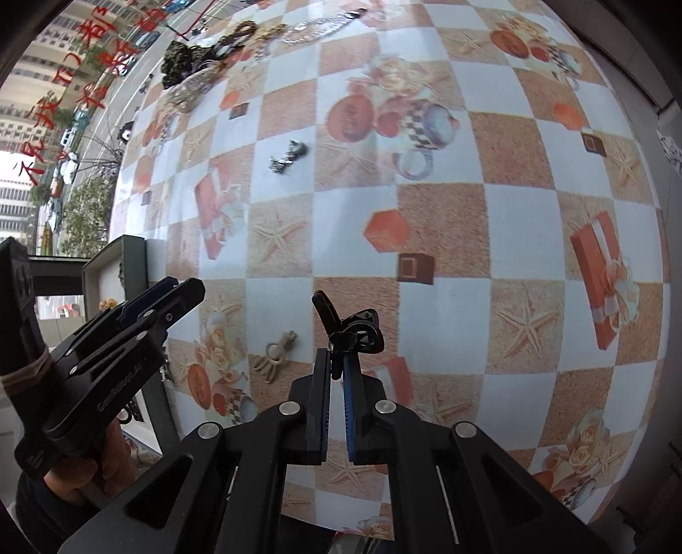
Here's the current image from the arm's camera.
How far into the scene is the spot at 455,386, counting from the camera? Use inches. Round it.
6
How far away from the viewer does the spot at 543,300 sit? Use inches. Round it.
5
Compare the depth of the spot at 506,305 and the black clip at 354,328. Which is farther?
spot at 506,305
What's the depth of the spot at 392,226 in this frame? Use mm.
175
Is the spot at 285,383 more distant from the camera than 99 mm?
yes
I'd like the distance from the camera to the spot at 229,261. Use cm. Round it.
22
